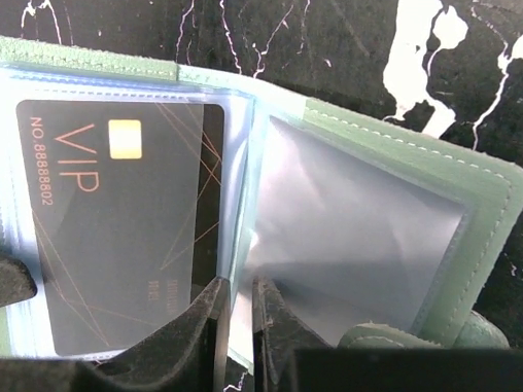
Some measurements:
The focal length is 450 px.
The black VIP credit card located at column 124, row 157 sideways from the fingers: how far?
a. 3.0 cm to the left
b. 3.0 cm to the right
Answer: a.
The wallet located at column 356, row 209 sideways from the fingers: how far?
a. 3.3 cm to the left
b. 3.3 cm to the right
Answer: b.
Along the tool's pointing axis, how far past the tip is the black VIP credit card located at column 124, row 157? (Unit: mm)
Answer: 13 mm
